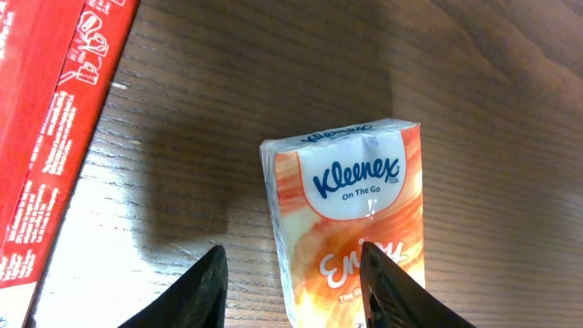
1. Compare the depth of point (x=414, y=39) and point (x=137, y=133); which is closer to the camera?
Point (x=137, y=133)
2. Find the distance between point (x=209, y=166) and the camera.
Approx. 102 millimetres
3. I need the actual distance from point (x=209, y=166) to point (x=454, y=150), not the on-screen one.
Approx. 111 millimetres
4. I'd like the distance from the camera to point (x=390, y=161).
Approx. 93 millimetres
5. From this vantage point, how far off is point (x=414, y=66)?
Approx. 122 millimetres
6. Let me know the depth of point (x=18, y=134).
Approx. 74 millimetres
